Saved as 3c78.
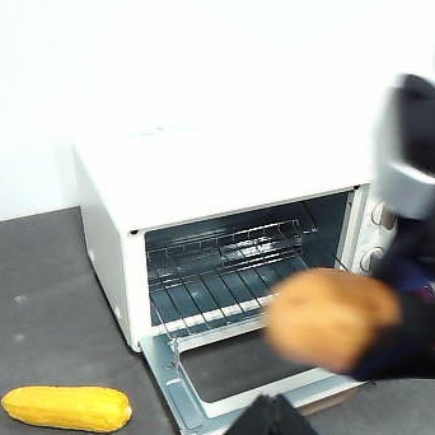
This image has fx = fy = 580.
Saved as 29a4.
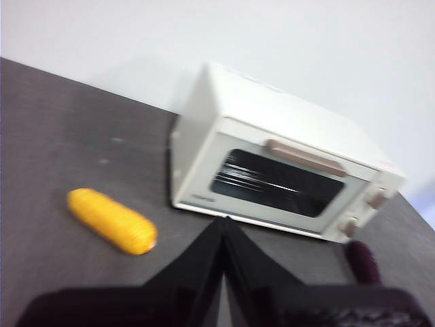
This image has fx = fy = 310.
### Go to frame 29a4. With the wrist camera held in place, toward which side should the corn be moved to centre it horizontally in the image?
Right.

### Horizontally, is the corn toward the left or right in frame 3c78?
Left.

